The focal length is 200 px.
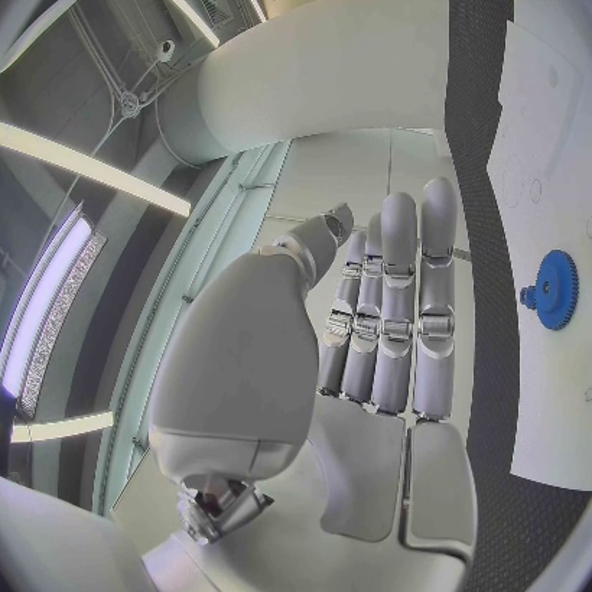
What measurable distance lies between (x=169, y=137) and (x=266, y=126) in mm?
1022

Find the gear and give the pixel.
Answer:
(555, 288)

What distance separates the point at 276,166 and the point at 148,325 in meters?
1.764

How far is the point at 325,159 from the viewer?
1.554 metres

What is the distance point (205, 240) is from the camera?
1758 millimetres

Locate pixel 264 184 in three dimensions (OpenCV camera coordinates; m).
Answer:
(-0.330, -0.935, 1.913)

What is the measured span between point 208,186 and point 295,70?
122.9 centimetres

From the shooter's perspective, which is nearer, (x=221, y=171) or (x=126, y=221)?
(x=126, y=221)

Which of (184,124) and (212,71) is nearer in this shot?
(212,71)

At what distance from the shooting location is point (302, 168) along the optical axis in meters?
1.614

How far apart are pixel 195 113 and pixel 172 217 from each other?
2.639ft

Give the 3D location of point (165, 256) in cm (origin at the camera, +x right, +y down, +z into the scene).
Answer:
(-109.8, -25.4, 143.1)

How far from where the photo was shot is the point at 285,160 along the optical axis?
1.759 meters

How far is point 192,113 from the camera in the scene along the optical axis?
1204mm

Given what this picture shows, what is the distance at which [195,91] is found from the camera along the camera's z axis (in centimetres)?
108.8

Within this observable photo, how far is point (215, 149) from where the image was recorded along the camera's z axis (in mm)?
1509

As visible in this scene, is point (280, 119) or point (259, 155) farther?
point (259, 155)

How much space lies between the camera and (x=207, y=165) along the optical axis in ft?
6.190
